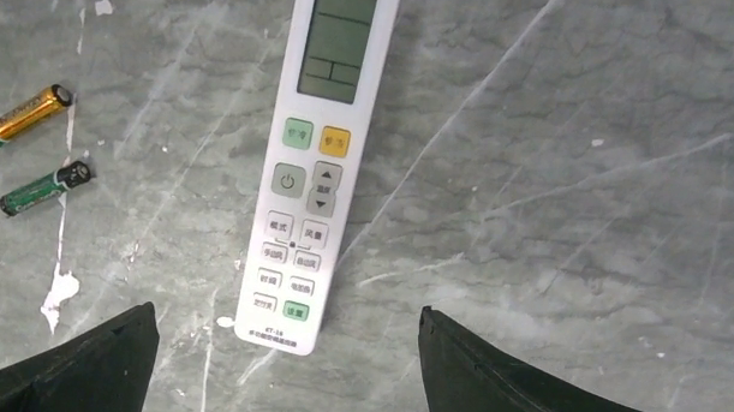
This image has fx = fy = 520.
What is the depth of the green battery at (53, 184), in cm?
23.8
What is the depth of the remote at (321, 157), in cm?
19.4
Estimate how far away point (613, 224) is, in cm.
20.7
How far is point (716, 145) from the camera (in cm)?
19.4
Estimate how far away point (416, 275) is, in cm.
22.3
